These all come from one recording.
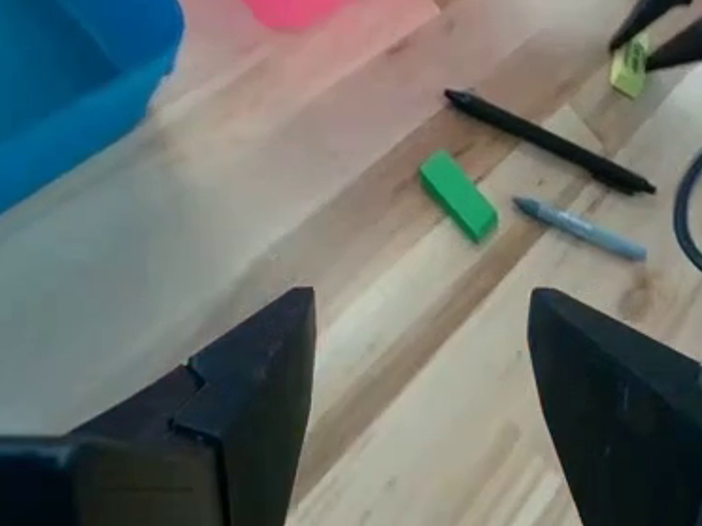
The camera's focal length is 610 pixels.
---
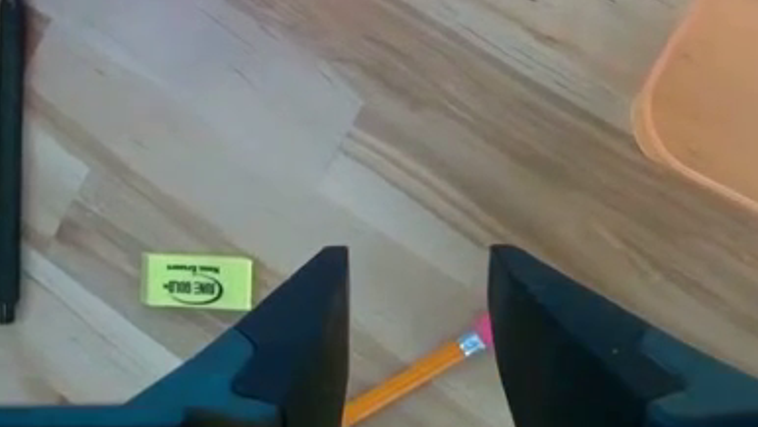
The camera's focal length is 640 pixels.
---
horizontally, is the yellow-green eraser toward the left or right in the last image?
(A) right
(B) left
(B) left
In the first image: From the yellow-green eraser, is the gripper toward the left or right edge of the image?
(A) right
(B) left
(B) left
